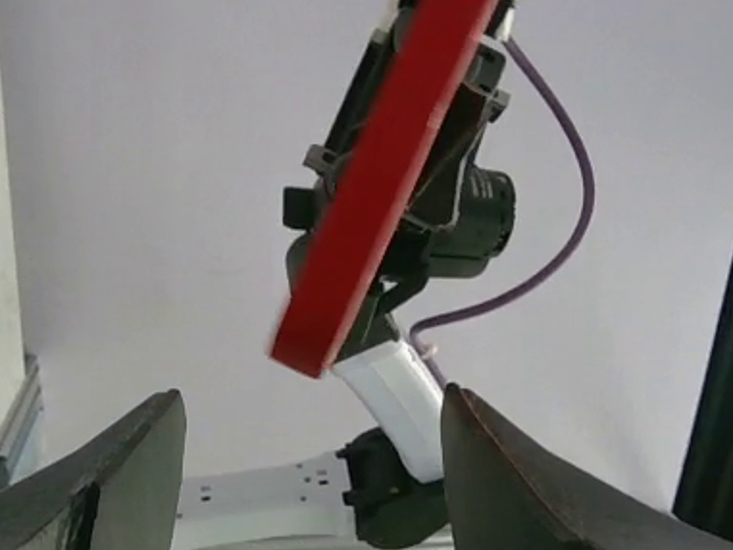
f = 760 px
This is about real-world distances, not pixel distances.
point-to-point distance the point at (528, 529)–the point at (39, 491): 5.8 cm
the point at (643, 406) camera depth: 110.0 cm
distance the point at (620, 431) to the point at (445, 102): 106.0 cm
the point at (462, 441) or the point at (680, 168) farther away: the point at (680, 168)
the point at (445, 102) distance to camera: 14.2 cm
